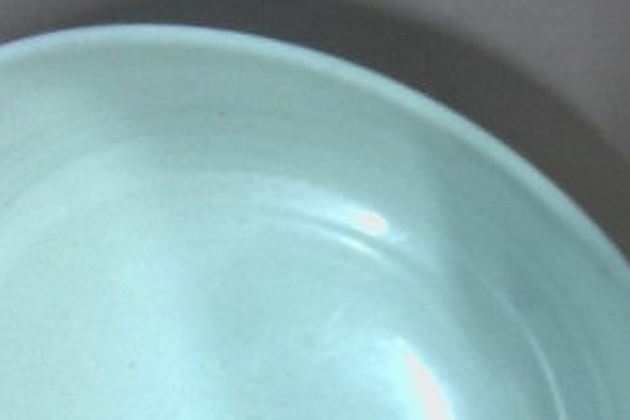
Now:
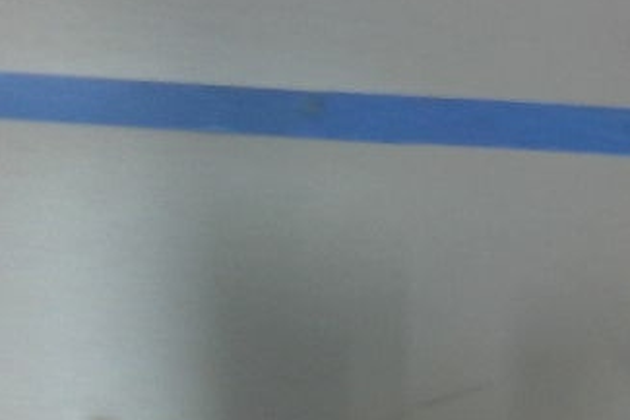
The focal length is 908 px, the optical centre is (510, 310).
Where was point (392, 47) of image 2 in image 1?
out of view
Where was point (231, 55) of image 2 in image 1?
out of view
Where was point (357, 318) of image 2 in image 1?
out of view
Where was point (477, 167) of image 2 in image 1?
out of view
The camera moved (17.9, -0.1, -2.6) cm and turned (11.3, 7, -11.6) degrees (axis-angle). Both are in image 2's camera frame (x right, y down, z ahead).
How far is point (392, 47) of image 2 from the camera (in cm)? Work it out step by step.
In image 1: out of view, so can't triangulate
Estimated depth ≈ 19.0 cm
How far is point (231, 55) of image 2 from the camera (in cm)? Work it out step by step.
In image 1: out of view, so can't triangulate
Estimated depth ≈ 19.1 cm
